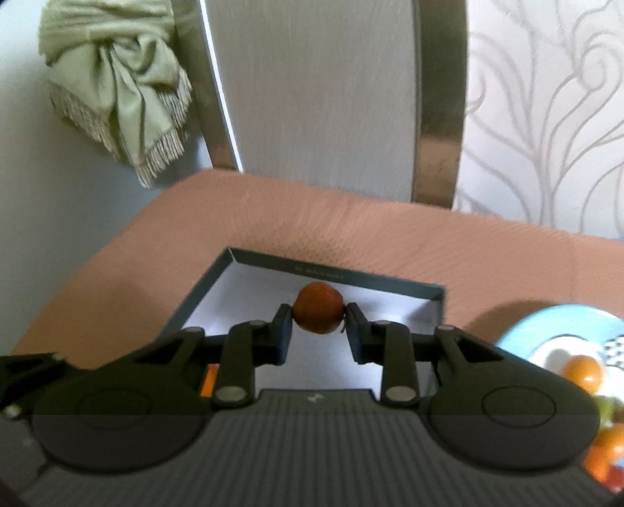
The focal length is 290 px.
(1) For the red fruit at 319,305 and the green cloth, whose distance to the camera is larger?
Solution: The green cloth
(2) Width of the red fruit at 319,305 please.
Solution: 2.3cm
